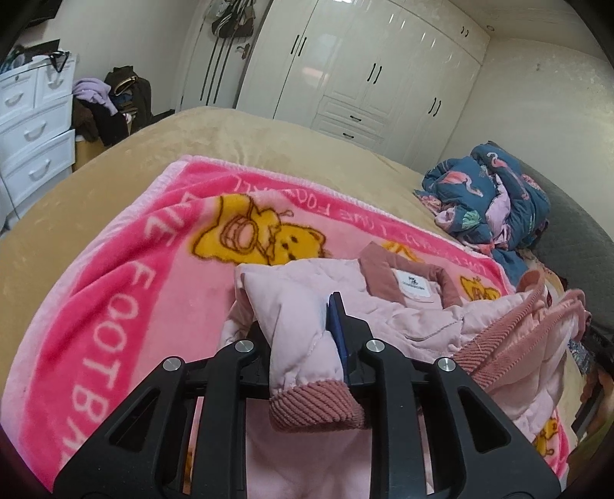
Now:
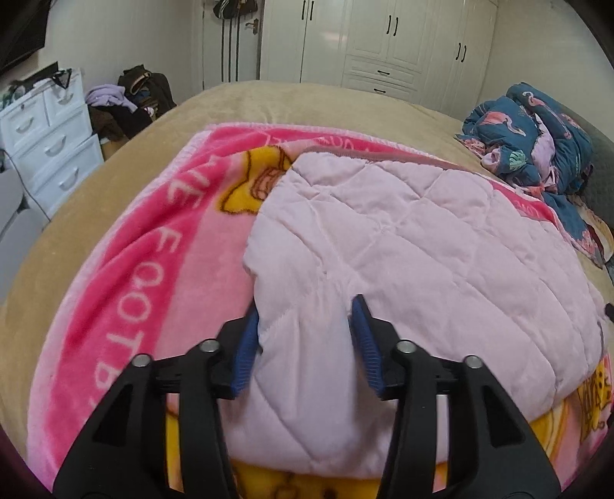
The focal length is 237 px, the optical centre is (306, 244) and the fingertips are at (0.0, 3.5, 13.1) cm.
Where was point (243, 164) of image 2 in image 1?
[216, 210]
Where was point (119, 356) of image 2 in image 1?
[97, 382]
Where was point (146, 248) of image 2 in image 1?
[121, 280]
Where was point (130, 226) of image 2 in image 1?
[107, 255]
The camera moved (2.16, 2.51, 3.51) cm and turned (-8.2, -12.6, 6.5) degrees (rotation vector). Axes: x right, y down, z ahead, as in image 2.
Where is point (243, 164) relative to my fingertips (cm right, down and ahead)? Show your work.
In image 1: (216, 210)
Lens distortion: too large to triangulate
Depth by eye ≈ 32.8 cm
Right of the camera ≈ -9.3 cm
Down from the camera ≈ -11.8 cm
From the fingertips = (right, down, depth) − fingertips = (-9.3, -11.8, 32.8) − (0.0, 3.5, 13.1) = (-9.3, -15.3, 19.7) cm
Between the fingers? no
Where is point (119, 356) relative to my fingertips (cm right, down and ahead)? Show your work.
In image 1: (97, 382)
Lens distortion: too large to triangulate
Depth by eye ≈ 14.4 cm
Right of the camera ≈ -16.8 cm
Down from the camera ≈ 10.1 cm
From the fingertips = (right, down, depth) − fingertips = (-16.8, 10.1, 14.4) − (0.0, 3.5, 13.1) = (-16.8, 6.6, 1.3) cm
Between the fingers? no
